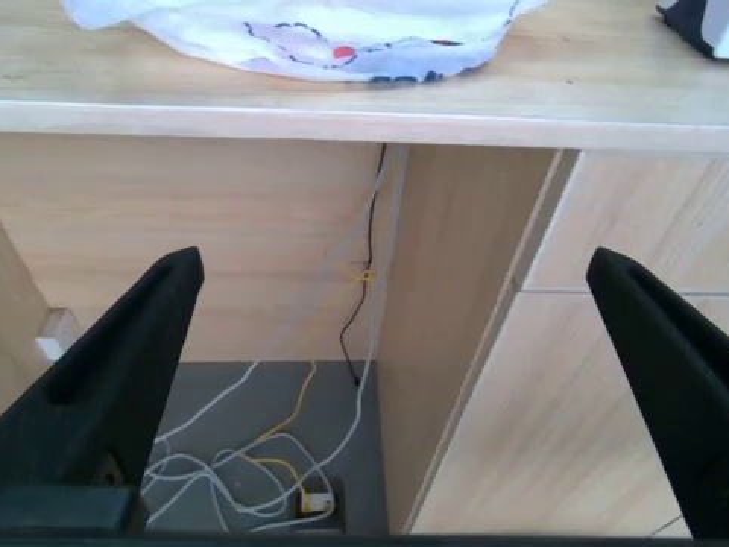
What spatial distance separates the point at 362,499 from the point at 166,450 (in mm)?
430

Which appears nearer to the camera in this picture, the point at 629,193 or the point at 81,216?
the point at 629,193

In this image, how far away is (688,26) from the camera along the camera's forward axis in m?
0.40

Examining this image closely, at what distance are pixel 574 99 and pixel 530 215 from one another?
8.4 centimetres

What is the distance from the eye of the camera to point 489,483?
2.202 ft

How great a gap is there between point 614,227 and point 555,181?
0.06 m

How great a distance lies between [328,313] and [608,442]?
0.64m

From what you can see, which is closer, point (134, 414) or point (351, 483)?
point (134, 414)

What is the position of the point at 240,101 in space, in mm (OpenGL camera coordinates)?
(-68, 95, -279)

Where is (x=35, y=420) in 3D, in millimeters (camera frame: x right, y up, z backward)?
(-50, -22, -76)

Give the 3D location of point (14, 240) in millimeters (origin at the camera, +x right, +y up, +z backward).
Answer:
(-652, 60, -935)

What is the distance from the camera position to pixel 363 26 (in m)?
0.29

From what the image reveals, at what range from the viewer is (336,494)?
1028mm

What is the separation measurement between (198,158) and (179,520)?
0.70 m

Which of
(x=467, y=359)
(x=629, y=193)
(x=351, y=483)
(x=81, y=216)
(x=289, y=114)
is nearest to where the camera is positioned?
(x=289, y=114)

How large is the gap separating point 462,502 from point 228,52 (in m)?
0.65

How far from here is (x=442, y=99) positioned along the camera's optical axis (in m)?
0.30

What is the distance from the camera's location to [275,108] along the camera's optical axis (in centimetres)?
27.4

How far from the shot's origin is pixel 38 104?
0.26 metres

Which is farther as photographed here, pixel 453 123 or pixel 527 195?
pixel 527 195

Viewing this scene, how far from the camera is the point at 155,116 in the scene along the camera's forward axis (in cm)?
27.1

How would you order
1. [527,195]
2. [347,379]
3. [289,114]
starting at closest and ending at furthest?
[289,114] < [527,195] < [347,379]

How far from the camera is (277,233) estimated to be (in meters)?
0.95
